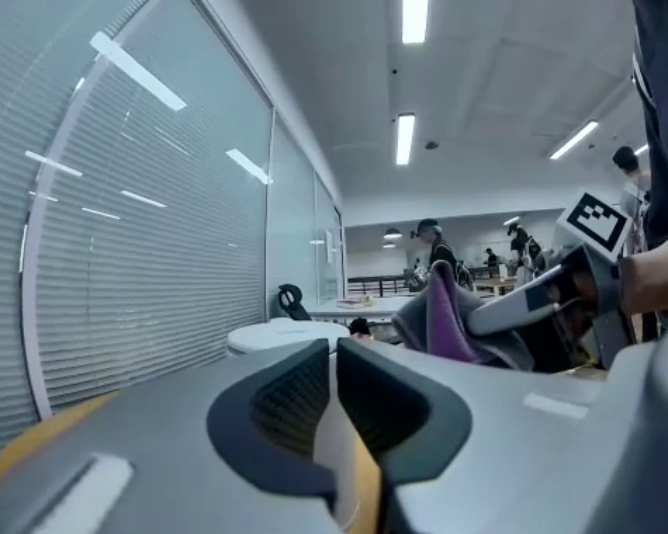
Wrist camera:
distance camera the spot at pixel (231, 186)
Roughly is fine. -> ~95 centimeters
How far away does the spot at pixel (439, 350) sit from the point where this was shot? Roughly is fine. -> ~17 centimeters
Which has the larger depth value, the spot at pixel (425, 163) or the spot at pixel (376, 307)? -> the spot at pixel (425, 163)
The spot at pixel (245, 54) is how far from the camera? Roughly is fine. -> ~88 centimeters
